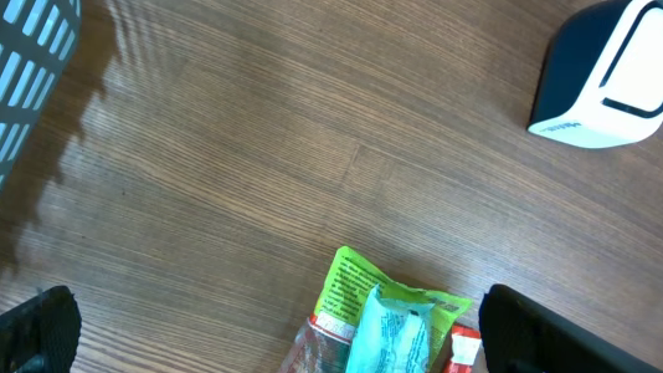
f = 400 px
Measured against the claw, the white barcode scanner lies right.
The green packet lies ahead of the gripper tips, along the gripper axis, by 18.9cm.
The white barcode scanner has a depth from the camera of 32.3cm.
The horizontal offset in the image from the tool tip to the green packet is 5.9cm right.
